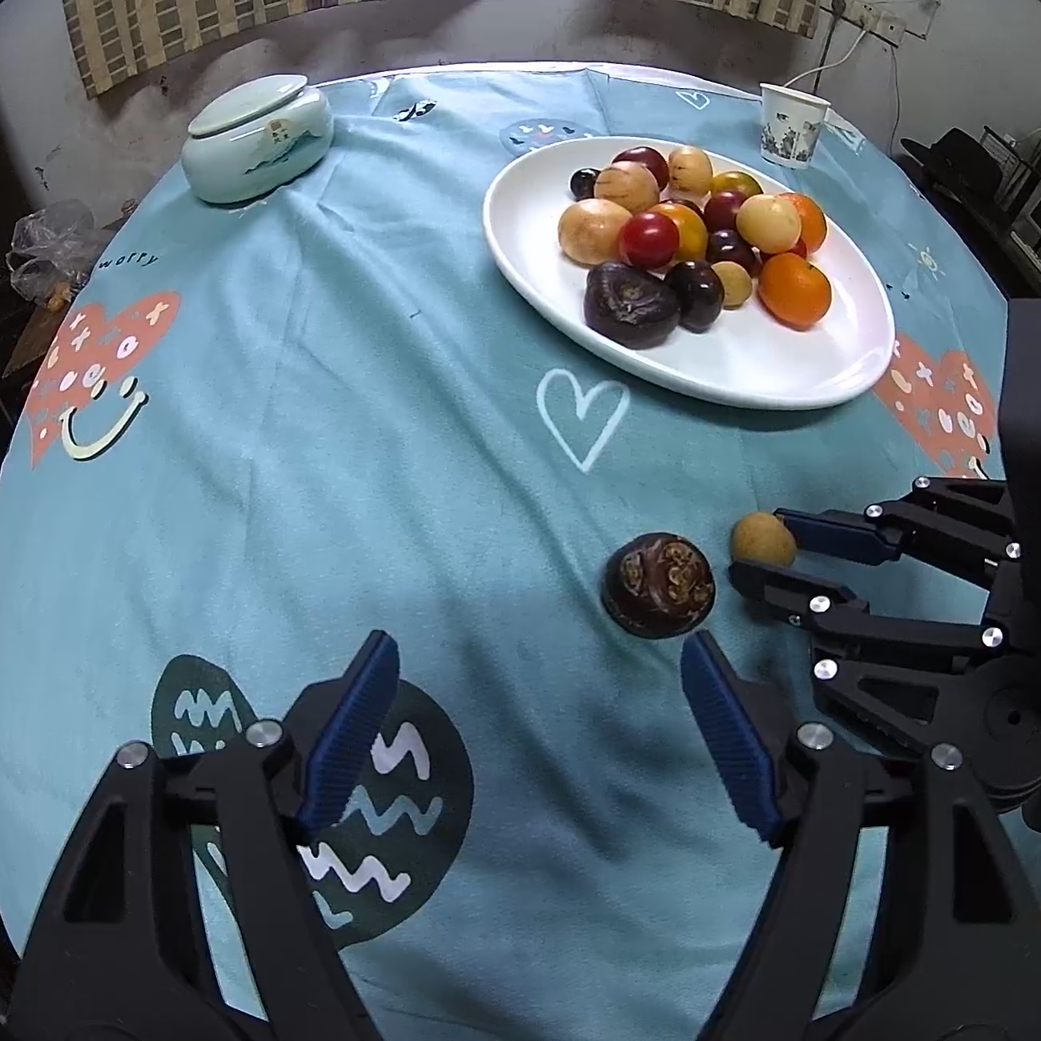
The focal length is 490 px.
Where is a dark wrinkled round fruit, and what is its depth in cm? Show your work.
Pixel: (656, 587)
Opposite edges: (612, 618), (704, 556)
Size in pixels = sqrt((704 - 612)^2 + (618 - 556)^2) = 111 px
Real size: about 4.2 cm
Distance = focal length * real size / size in pixels = 490 * 4.2 / 111 = 18.5 cm
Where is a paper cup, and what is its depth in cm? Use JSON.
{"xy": [780, 135], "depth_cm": 32.9}
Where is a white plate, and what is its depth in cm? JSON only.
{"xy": [749, 363], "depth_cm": 23.3}
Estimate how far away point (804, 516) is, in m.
0.179
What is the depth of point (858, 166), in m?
0.378
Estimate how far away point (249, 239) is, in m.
0.265
